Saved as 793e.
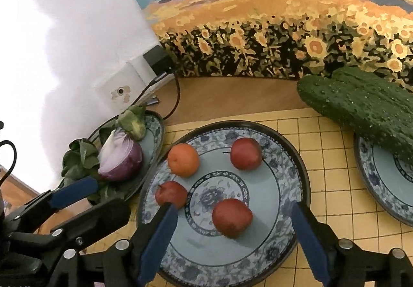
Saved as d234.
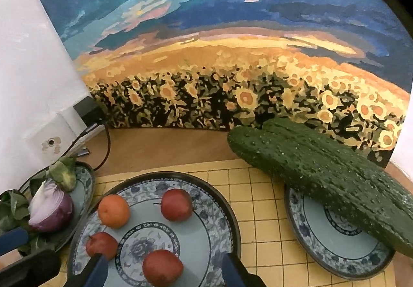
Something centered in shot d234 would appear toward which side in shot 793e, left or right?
right
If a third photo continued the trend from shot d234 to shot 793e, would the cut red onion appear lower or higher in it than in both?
higher
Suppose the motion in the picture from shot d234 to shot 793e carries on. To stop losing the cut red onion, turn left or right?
right
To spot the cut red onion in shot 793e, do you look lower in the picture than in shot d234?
no
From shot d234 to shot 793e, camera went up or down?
down
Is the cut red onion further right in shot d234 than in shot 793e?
no
